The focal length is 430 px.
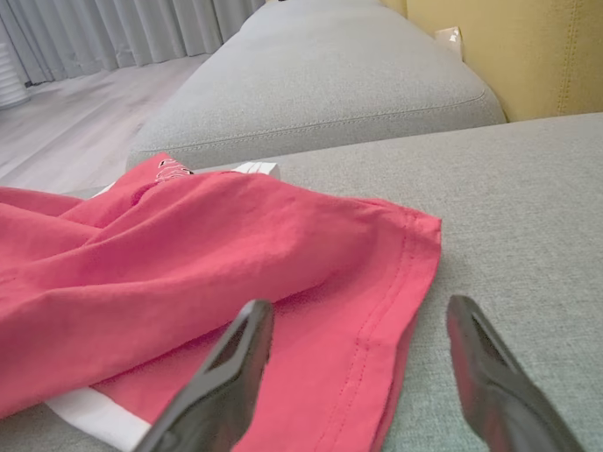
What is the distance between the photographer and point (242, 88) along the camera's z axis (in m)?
0.705

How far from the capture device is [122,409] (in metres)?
0.169

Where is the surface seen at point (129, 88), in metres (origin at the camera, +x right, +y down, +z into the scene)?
(-1.059, -0.842, 2.935)

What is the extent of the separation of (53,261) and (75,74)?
4.134 m

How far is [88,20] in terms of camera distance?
11.794 ft

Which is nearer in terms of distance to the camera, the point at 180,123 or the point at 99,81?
the point at 180,123

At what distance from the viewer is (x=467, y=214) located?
24.3cm

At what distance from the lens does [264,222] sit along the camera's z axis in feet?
0.655

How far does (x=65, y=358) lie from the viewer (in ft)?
0.571

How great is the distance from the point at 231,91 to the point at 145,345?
1.909 feet

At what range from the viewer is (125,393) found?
0.571ft

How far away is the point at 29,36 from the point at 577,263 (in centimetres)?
434.3

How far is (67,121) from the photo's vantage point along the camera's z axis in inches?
97.11

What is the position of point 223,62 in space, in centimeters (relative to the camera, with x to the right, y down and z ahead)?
(-15.3, -32.8, 94.3)

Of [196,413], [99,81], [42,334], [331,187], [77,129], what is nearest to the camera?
[196,413]

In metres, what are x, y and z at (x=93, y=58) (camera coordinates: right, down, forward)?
(-1.609, -1.296, 3.723)

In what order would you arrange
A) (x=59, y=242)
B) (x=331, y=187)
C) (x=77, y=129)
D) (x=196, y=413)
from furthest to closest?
(x=77, y=129), (x=331, y=187), (x=59, y=242), (x=196, y=413)

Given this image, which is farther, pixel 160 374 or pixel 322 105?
pixel 322 105

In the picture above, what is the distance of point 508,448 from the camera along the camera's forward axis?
0.210 ft

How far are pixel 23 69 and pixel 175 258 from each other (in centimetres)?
433.5

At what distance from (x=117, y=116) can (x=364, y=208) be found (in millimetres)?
2402

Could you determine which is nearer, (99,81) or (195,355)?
(195,355)

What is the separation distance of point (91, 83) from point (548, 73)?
3.414 m
